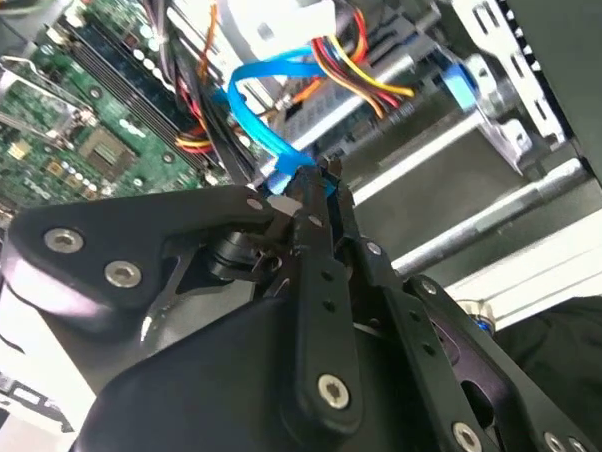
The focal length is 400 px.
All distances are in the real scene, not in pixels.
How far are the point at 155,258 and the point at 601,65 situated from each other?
0.547ft

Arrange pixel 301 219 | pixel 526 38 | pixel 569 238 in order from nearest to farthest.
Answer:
1. pixel 301 219
2. pixel 526 38
3. pixel 569 238

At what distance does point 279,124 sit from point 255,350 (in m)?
0.191

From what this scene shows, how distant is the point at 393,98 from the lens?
169 millimetres

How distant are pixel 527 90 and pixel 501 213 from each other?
58 mm

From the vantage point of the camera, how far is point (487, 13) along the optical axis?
0.456ft

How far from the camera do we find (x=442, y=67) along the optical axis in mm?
166

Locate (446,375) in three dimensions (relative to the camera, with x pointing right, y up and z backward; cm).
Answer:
(2.9, -2.9, -7.9)

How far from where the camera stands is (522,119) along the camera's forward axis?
0.172m

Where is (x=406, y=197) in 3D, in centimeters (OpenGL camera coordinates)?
(7.4, 2.0, -28.0)

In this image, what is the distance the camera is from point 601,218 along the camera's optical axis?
1.281 feet

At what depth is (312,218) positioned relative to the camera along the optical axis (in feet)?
0.388

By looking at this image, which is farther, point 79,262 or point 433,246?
point 433,246

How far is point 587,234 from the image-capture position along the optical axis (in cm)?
40.2

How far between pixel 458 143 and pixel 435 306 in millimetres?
197

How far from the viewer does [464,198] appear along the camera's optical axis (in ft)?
0.726

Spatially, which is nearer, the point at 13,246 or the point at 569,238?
the point at 13,246

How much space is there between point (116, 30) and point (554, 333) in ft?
2.586

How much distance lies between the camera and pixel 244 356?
0.070 metres

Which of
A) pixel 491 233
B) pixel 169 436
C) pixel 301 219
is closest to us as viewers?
pixel 169 436

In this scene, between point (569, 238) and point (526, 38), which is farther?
point (569, 238)

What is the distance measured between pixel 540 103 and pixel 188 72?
19.5 centimetres

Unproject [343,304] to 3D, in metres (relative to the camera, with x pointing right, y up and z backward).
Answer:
(0.009, -0.016, -0.084)
